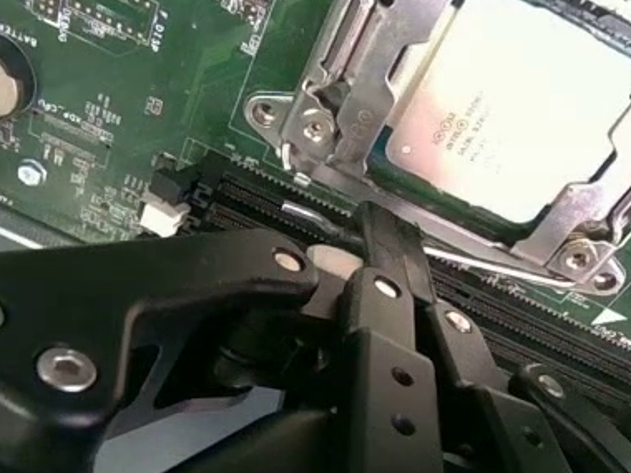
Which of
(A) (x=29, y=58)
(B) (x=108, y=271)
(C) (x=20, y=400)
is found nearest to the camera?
(C) (x=20, y=400)

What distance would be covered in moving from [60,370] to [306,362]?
0.05 metres

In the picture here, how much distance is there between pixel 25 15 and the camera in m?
0.16

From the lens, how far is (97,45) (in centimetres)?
15.9

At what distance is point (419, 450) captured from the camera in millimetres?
77

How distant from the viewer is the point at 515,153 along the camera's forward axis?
144mm

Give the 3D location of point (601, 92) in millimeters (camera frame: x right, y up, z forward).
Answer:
(59, 29, 134)

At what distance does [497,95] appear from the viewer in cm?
13.8

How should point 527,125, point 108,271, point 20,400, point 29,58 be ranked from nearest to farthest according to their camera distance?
point 20,400, point 108,271, point 527,125, point 29,58

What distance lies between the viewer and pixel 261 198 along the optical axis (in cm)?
16.7

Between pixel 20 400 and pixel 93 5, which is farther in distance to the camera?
pixel 93 5

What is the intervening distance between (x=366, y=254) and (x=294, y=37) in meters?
0.05

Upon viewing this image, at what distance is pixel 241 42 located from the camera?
0.497 feet

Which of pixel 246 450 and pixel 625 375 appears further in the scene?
pixel 625 375

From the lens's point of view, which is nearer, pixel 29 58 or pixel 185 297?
pixel 185 297

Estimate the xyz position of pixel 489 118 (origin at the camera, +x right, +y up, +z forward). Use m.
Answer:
(0.037, 0.025, 0.141)

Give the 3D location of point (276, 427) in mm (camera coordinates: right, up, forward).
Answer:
(-5, -24, 82)

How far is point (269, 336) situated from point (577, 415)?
5.4 centimetres

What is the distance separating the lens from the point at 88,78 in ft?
0.54

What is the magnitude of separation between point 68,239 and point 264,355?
110 mm

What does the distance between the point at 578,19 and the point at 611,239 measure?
0.175ft

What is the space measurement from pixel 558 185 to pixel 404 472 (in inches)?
3.76

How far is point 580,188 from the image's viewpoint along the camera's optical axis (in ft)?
0.48
